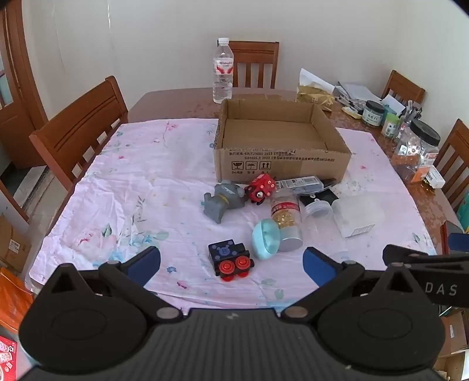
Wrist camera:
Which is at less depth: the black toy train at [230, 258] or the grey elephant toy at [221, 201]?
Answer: The black toy train is closer to the camera.
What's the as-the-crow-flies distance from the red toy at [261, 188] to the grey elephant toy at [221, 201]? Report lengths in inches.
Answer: Somewhere around 2.6 inches.
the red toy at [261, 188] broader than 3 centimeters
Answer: Yes.
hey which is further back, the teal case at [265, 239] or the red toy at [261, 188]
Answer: The red toy.
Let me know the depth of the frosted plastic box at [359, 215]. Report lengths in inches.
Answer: That's 12.3 inches.
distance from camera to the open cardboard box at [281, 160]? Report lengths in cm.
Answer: The open cardboard box at [281, 160] sits about 37.0 centimeters away.
